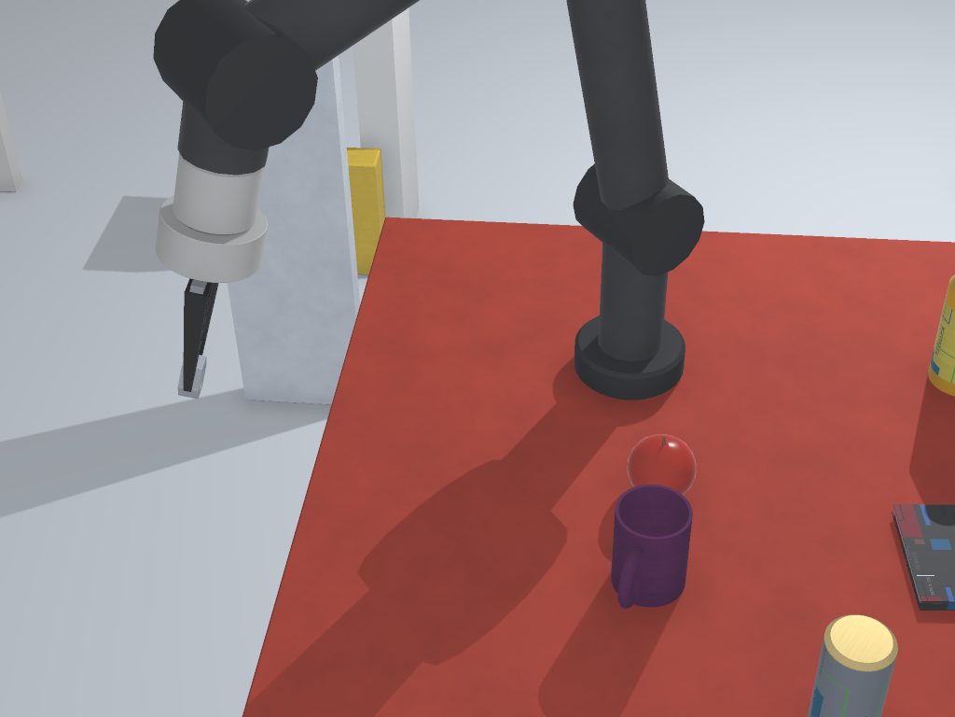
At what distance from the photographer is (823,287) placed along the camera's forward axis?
5.289 ft

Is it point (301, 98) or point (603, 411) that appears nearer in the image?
point (301, 98)

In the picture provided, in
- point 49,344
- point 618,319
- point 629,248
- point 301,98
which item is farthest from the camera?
point 49,344

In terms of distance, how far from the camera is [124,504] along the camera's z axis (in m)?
2.245

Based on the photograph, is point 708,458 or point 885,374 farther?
point 885,374

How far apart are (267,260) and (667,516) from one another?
1.142m

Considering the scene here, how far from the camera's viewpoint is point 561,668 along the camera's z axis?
3.926 feet

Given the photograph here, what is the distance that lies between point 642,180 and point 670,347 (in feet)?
0.738

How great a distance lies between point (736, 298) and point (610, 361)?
22.0 cm

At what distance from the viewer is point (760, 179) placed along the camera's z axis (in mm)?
2960

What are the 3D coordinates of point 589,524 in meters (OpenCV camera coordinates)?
(0.105, 0.154, 1.328)

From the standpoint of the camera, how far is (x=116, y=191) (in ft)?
9.742

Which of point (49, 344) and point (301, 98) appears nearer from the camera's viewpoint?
point (301, 98)

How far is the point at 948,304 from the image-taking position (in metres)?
1.417

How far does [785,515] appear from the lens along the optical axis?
133.2 centimetres

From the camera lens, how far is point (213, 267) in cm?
108.8

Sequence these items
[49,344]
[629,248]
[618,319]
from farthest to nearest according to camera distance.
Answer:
[49,344], [618,319], [629,248]

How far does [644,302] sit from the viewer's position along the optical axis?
55.66 inches

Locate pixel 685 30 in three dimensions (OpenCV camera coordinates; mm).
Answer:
(513, -807, 3505)

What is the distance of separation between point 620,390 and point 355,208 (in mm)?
1264

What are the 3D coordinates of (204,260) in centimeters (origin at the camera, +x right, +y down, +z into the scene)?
(-20.8, -7.4, 108.4)

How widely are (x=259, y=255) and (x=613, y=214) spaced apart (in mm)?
384

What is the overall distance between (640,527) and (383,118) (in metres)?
1.455
